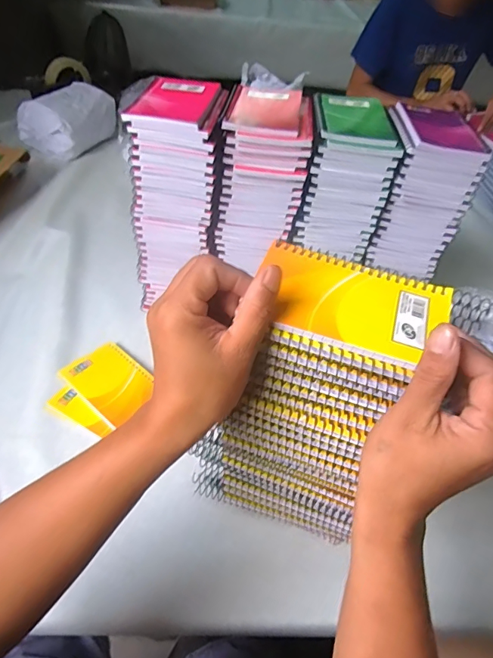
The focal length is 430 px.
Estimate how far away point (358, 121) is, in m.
0.49
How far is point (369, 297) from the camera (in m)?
0.28
